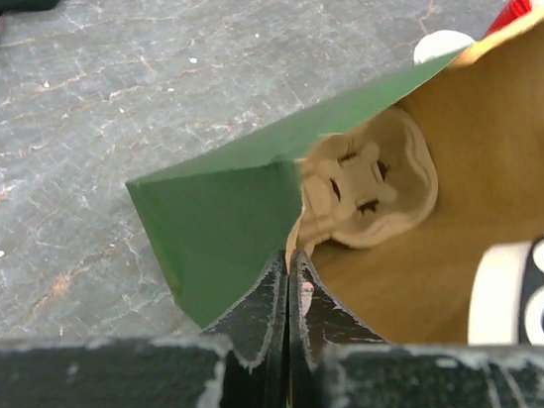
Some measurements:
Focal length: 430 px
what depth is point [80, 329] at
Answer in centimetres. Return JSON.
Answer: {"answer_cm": 33.9}
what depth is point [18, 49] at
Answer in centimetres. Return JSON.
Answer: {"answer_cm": 46.7}
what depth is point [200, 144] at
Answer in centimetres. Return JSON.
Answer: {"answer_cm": 45.1}
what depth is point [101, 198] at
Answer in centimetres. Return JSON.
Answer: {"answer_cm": 39.8}
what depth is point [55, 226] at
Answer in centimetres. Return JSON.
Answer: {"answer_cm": 37.7}
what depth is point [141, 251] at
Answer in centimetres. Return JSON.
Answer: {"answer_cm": 38.0}
